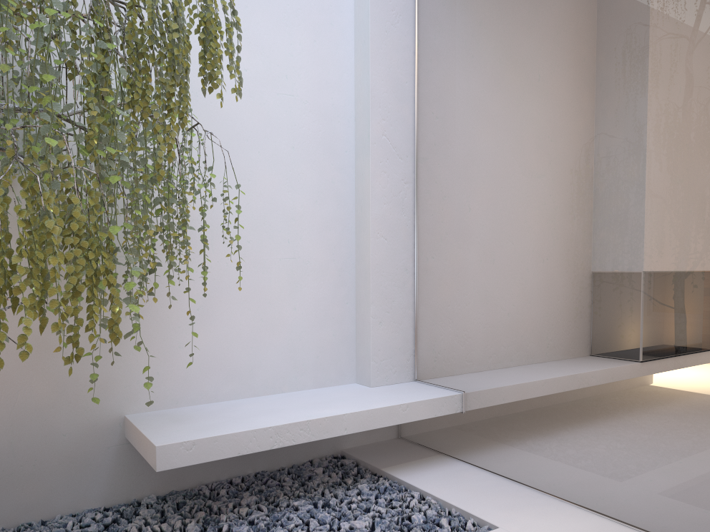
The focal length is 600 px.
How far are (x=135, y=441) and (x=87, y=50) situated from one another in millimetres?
1719

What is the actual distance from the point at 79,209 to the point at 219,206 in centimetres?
168

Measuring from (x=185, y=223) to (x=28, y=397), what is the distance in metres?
1.16

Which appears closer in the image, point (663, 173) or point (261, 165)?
point (663, 173)

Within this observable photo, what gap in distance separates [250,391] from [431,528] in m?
1.34

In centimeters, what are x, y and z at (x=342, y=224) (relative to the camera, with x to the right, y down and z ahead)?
(-7, -24, 367)

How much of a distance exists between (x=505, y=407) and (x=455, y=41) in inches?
77.5

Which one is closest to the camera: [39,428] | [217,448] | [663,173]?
[663,173]

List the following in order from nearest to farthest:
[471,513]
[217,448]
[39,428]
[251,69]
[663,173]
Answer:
[663,173] → [471,513] → [217,448] → [39,428] → [251,69]

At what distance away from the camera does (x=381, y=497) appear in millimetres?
2881

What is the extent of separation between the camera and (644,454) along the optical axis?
2120 mm

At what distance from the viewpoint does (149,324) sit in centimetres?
324

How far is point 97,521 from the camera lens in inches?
117

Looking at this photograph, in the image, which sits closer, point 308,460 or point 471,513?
point 471,513

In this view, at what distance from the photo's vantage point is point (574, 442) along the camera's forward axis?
2.46 metres

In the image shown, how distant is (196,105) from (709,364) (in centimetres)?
271

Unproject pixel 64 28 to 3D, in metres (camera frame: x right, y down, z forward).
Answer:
(-0.73, -0.61, 1.89)

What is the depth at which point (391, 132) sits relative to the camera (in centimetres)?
360

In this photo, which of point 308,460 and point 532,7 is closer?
point 532,7

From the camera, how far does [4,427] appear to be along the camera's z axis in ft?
9.84

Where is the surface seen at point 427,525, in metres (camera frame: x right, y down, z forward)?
(0.31, 1.10, 2.50)

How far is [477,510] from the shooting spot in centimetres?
252

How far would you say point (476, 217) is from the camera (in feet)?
10.3
